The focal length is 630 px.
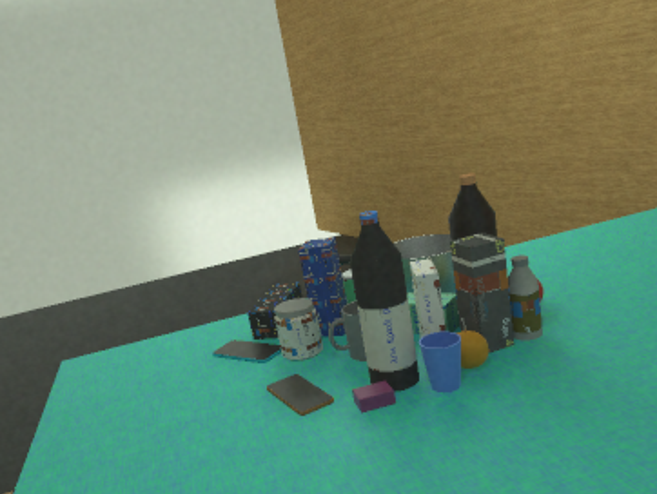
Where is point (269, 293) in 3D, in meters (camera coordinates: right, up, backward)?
(-0.147, -0.117, -1.551)

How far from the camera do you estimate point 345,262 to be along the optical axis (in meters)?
1.51

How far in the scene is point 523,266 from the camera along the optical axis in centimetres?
118.6

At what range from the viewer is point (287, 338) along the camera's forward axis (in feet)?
4.19

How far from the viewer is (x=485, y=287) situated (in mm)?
1152

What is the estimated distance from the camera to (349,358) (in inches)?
49.61

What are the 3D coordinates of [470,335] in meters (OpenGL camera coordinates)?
(0.249, -0.157, -1.119)

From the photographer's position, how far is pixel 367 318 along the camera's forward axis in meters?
1.07

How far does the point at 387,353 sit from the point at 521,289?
0.962 feet

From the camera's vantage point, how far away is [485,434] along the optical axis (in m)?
0.92

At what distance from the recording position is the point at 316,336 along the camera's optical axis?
50.89 inches

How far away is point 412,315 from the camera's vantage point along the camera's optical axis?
4.307ft

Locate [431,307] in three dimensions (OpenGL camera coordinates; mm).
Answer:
(182, -111, -1136)

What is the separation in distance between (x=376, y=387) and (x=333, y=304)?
13.04 inches

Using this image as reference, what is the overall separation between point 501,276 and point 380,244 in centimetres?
25.9

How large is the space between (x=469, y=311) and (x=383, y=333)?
204 millimetres

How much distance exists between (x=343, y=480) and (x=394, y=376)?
259 mm

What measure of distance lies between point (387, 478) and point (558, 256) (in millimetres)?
979
